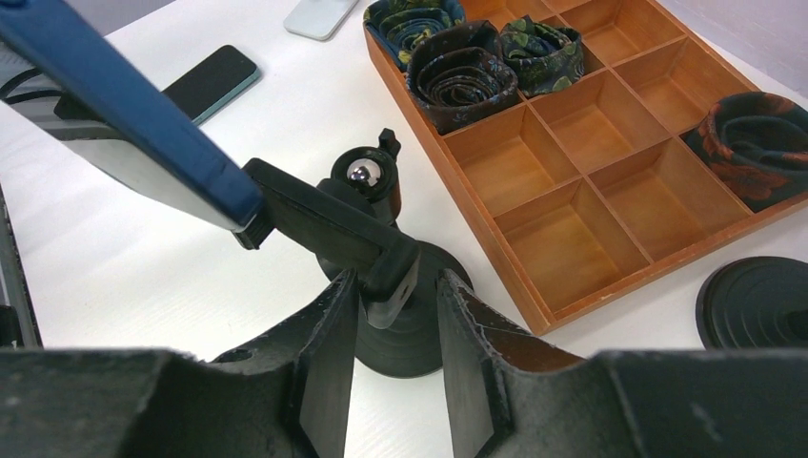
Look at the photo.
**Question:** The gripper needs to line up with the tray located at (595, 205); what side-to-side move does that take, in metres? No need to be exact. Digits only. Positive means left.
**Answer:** -0.15

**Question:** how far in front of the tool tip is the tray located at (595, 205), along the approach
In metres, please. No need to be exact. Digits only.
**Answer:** 0.14

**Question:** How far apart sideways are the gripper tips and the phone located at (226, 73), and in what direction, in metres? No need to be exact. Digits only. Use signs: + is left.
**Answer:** 0.20

